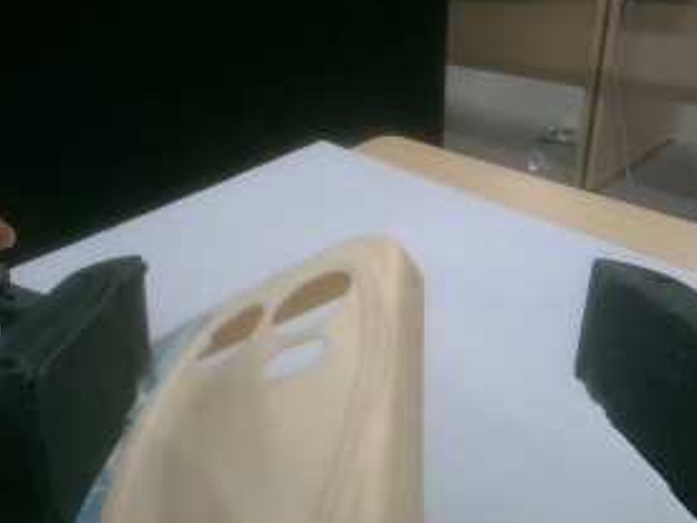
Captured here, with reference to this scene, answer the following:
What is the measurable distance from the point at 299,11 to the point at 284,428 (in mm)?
1394

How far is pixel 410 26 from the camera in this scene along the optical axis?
1.371m

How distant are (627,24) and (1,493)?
1781 mm

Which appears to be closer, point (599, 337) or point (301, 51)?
point (599, 337)

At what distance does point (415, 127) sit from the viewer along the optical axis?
151.7 cm

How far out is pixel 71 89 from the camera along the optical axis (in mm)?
901

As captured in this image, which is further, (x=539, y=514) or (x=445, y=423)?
(x=445, y=423)

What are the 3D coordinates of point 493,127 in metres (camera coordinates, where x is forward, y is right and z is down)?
(2.315, 0.601, -0.559)

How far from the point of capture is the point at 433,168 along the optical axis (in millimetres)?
574

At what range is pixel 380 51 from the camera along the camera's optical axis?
1.452m

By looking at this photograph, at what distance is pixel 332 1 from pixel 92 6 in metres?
0.684

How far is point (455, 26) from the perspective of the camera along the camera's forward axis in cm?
191.3

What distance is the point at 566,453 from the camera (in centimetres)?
26.3

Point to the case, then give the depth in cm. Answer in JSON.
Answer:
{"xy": [321, 400], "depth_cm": 8.5}

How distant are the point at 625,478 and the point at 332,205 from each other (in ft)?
1.006

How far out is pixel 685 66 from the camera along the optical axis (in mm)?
1466

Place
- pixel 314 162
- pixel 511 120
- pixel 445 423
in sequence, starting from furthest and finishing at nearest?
pixel 511 120 → pixel 314 162 → pixel 445 423

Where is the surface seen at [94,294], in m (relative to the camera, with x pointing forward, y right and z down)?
(0.078, -0.037, 0.005)
